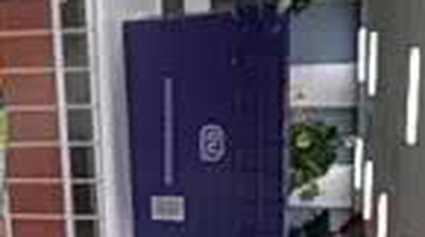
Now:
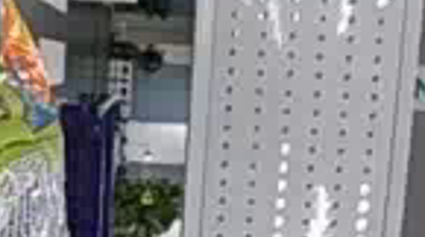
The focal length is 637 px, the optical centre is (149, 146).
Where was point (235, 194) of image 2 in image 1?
out of view
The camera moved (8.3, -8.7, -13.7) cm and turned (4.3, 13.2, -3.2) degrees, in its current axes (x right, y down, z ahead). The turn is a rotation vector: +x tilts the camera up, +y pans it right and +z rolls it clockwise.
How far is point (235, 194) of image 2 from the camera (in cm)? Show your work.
In image 1: out of view, so can't triangulate
Estimated depth ~ 55.7 cm
